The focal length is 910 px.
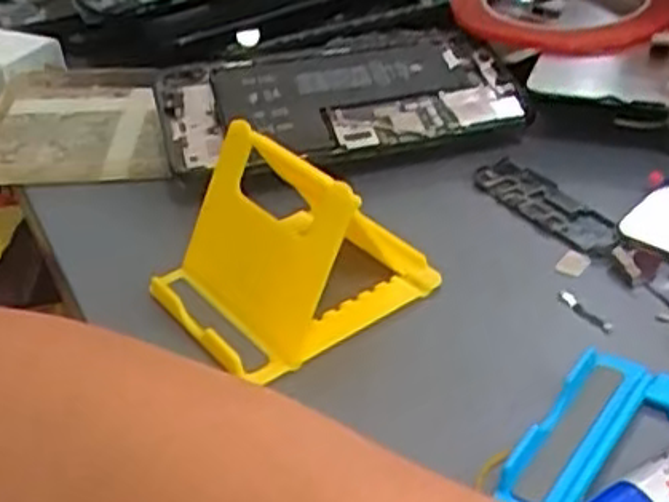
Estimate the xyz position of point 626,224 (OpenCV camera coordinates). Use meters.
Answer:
(0.105, -0.010, 0.328)

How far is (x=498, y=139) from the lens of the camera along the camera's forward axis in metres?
0.380

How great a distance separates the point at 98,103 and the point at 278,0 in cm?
10.3

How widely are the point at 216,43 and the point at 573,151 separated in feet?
0.568

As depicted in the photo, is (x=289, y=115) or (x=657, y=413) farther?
(x=289, y=115)

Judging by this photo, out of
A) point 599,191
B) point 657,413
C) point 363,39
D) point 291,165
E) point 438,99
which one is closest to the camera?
point 657,413

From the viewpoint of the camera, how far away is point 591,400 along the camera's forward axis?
10.32 inches

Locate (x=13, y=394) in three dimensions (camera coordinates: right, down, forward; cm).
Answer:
(-7.2, 3.2, 20.4)

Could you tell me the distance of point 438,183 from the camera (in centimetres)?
36.6

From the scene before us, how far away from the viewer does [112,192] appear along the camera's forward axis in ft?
1.341

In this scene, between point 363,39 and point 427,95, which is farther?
point 363,39

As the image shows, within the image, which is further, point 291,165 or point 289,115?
point 289,115

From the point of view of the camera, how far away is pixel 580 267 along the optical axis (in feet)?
1.045

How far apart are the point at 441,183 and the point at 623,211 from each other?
2.81 inches

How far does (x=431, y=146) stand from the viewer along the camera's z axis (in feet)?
1.220

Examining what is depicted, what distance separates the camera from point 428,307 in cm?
30.7

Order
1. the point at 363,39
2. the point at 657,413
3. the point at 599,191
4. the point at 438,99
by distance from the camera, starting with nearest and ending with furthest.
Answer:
the point at 657,413 < the point at 599,191 < the point at 438,99 < the point at 363,39

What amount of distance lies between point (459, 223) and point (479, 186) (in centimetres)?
2.6

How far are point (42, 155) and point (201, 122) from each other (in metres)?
0.082

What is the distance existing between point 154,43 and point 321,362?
0.192 meters

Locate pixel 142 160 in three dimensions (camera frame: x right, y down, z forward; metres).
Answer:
(-0.082, -0.039, 0.387)

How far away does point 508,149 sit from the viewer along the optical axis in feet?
1.247

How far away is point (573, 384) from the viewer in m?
0.264
